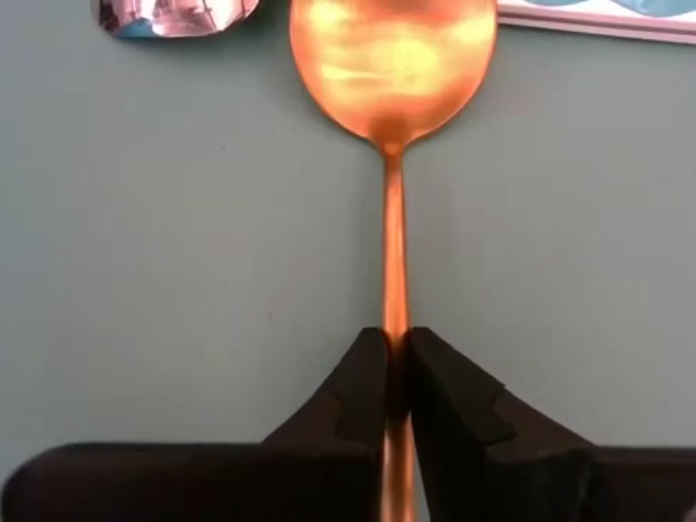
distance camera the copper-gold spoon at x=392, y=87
I'd estimate 11.8 cm.
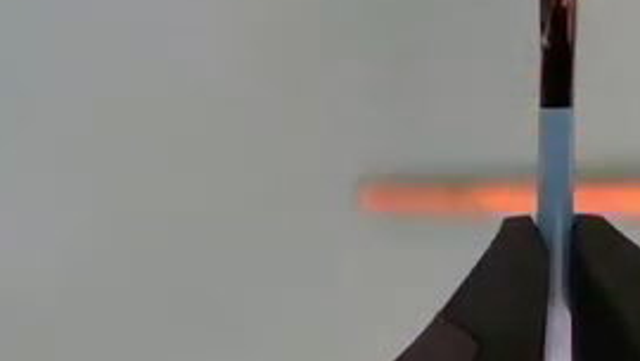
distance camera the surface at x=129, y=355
I'd estimate 20.3 cm.
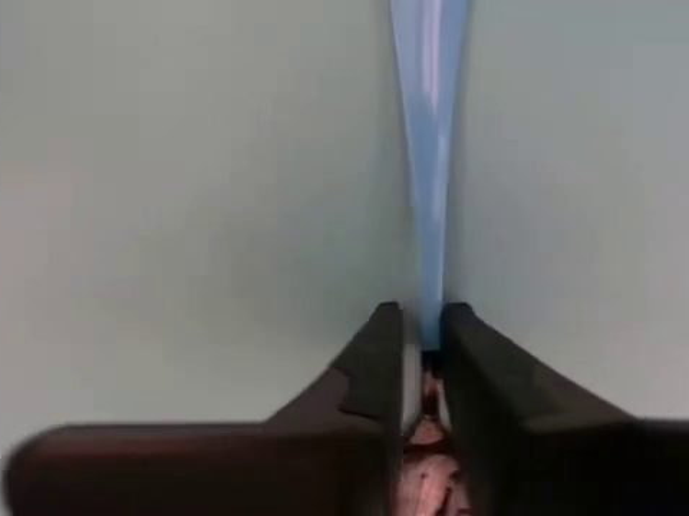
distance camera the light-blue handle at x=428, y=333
I'd estimate 9.6 cm.
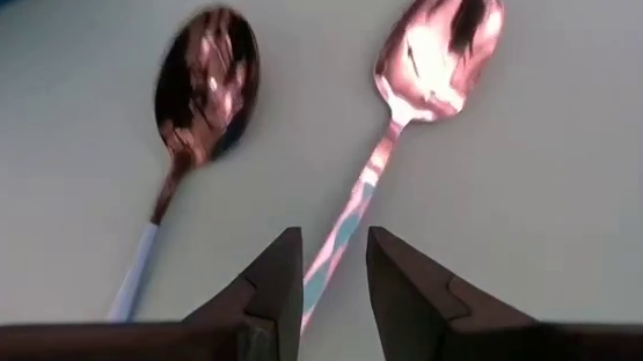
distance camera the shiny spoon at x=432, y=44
I'd estimate 13.4 cm.
